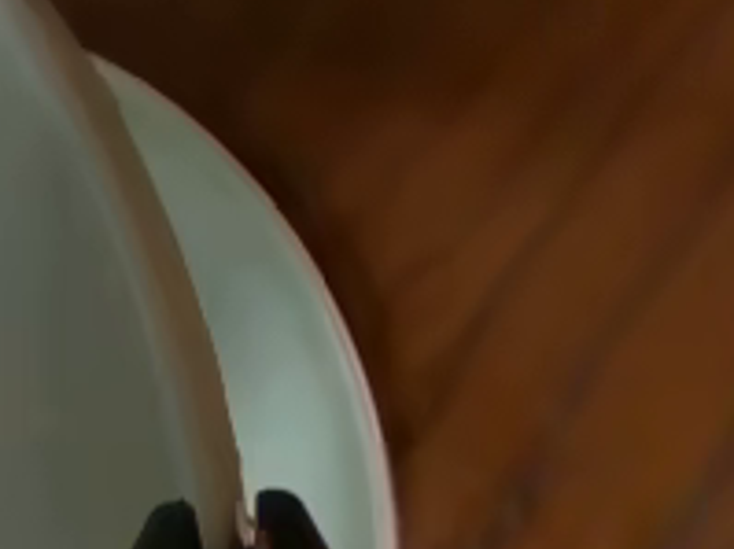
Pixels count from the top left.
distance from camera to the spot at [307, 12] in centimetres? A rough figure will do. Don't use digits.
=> twenty-one centimetres
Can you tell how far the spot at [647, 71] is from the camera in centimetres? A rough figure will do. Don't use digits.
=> twenty-one centimetres
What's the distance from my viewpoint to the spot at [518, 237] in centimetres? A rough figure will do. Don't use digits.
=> twenty-one centimetres
